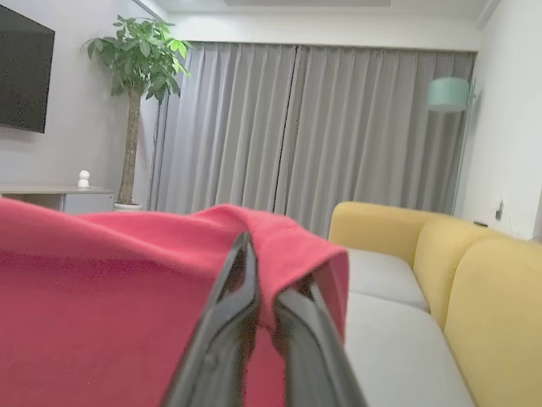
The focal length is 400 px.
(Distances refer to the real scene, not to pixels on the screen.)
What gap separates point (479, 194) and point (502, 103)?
56.2 cm

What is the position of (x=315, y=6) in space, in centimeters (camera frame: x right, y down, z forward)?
(38.4, -172.7, 349.7)

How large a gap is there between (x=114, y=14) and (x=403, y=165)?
2.759 metres

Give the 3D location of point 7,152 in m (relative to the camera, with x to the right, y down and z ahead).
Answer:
(-1.690, -0.326, 2.484)

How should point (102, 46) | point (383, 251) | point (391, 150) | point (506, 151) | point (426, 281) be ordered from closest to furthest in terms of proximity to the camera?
point (426, 281)
point (506, 151)
point (383, 251)
point (102, 46)
point (391, 150)

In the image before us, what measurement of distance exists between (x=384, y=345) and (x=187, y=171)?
322.5cm

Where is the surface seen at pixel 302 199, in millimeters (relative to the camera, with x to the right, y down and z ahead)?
(289, -31, 3704)

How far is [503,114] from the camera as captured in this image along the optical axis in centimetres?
228.7

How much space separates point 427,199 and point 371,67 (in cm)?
125.9

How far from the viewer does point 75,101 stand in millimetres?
2980

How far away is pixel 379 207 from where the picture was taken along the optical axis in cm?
281.8

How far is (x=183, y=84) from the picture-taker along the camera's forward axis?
3977 mm

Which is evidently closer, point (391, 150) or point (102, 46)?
point (102, 46)

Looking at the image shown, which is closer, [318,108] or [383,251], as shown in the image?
[383,251]

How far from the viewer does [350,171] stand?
360.2 centimetres

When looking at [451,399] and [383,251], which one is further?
[383,251]

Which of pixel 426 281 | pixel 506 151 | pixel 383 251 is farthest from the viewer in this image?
pixel 383 251

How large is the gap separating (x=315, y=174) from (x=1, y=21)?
2.569m

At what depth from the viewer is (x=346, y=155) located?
360.6 centimetres

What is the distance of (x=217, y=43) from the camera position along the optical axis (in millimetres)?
3889

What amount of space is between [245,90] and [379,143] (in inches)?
53.67

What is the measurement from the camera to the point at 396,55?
11.487 feet

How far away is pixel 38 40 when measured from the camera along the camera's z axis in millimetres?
2521
